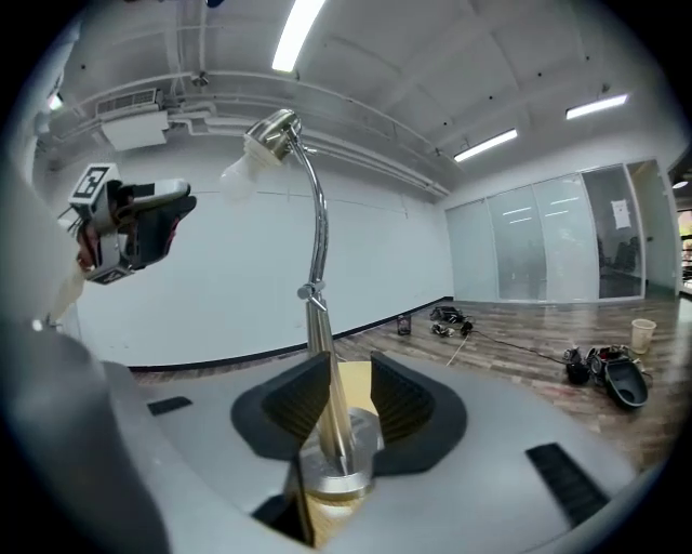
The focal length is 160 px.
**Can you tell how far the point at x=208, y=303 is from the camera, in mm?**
1589 millimetres from the camera.

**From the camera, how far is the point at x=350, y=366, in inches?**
Looks like 16 inches.

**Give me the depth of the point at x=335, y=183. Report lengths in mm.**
It's roughly 2566 millimetres from the lens.

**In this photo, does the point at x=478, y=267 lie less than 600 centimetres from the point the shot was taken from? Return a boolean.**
True

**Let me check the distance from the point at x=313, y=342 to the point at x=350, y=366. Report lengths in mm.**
320 millimetres or so.

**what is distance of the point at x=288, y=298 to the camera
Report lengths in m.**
2.08 metres, roughly.

